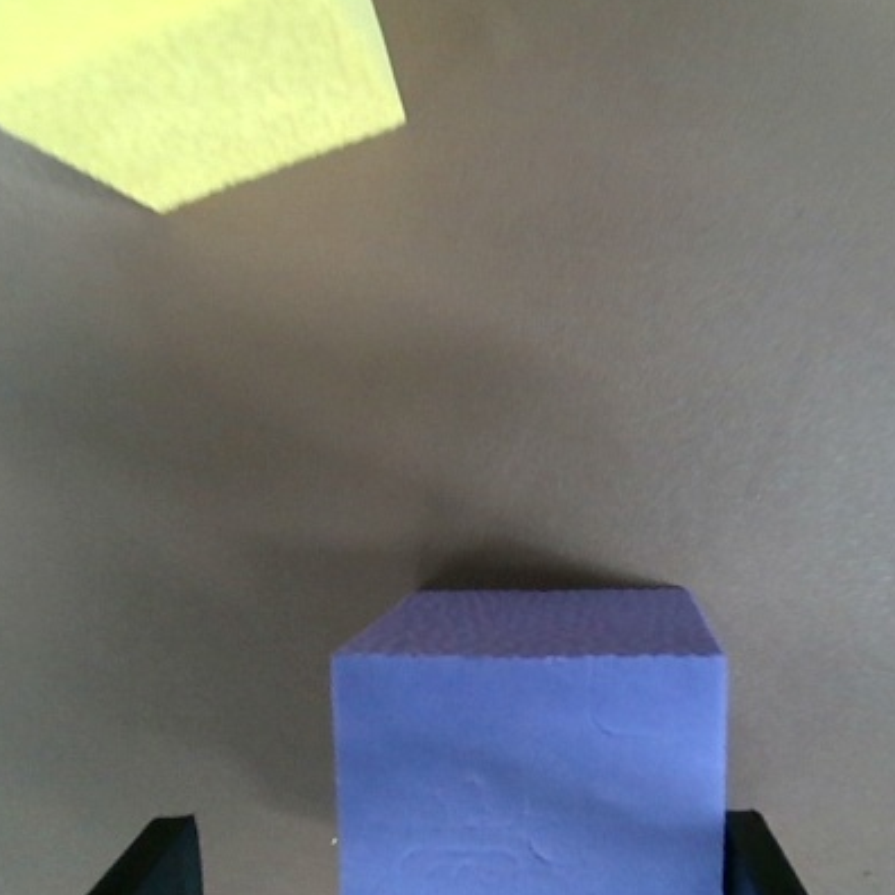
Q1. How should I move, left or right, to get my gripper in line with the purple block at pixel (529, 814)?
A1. right

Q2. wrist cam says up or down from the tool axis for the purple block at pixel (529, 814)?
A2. up

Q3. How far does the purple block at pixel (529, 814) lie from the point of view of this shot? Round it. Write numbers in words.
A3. thirteen centimetres

